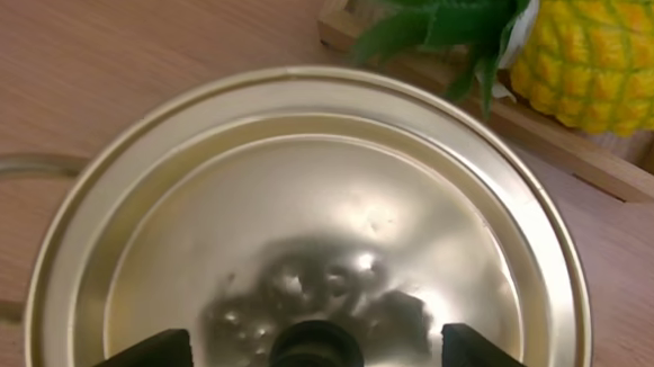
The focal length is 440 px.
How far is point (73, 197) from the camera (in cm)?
12.2
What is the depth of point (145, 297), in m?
0.135
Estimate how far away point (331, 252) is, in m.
0.132
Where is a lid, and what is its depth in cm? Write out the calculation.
Location: (278, 199)
Endpoints: (32, 291), (585, 291)
Size in the image = 585 − 32 = 553 px
Physical size ≈ 16.5 cm
Distance = focal length × physical size ÷ size in the image = 440 × 16.5 ÷ 553 = 13.1 cm
